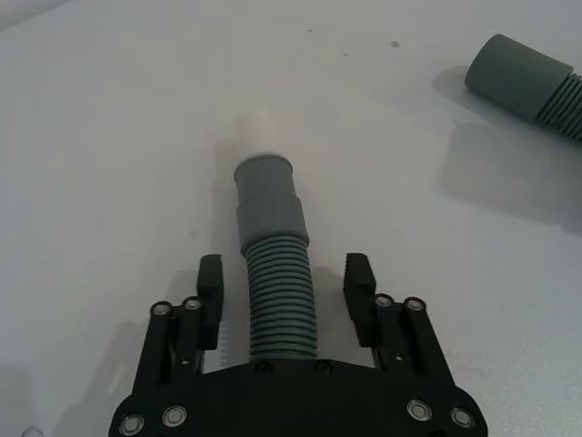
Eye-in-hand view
**Question:** Depth estimate for the point at x=193, y=98, please.
A. 2.7 inches B. 14.8 inches C. 4.7 inches D. 8.4 inches
**Answer:** D

**Question:** Tell me how far into the scene the point at x=498, y=419 sits, measured from the camera.
A. 2.4 inches B. 5.8 inches C. 3.7 inches D. 8.9 inches
**Answer:** B

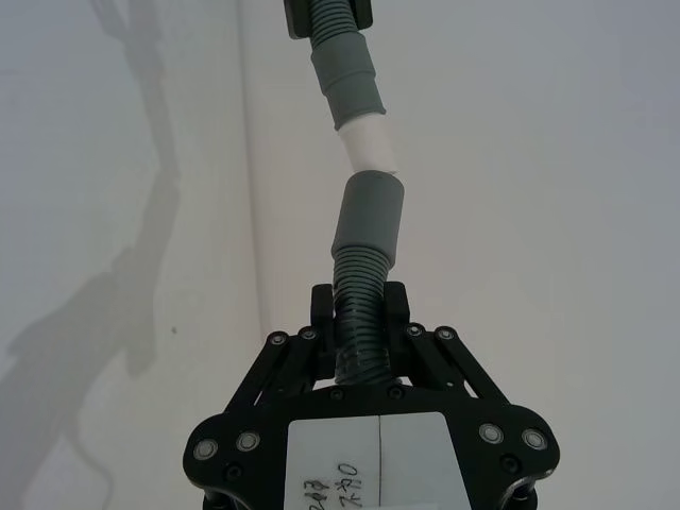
**Question:** Depth estimate for the point at x=52, y=67, please.
A. 7.3 inches B. 4.8 inches
**Answer:** A

**Question:** Tell me how far into the scene the point at x=64, y=26 sits, measured from the camera.
A. 7.6 inches B. 3.6 inches C. 34.7 inches D. 16.3 inches
**Answer:** A

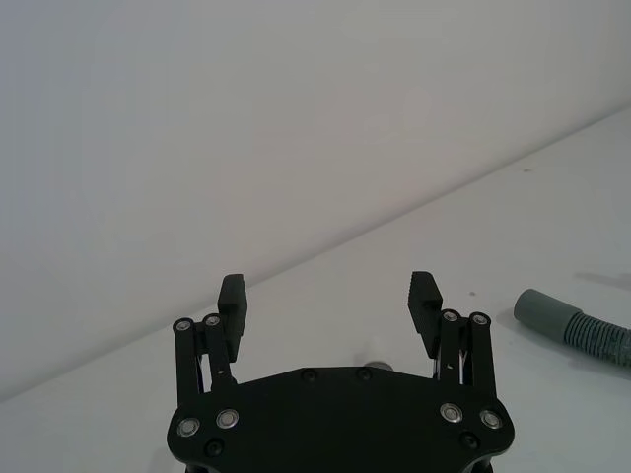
**Question:** Depth estimate for the point at x=611, y=288, please.
A. 25.6 inches B. 12.8 inches C. 103.2 inches D. 51.4 inches
**Answer:** B

**Question:** Tell me how far into the scene the point at x=559, y=347 sits, measured from the camera.
A. 16.4 inches B. 7.6 inches C. 11.1 inches
**Answer:** C

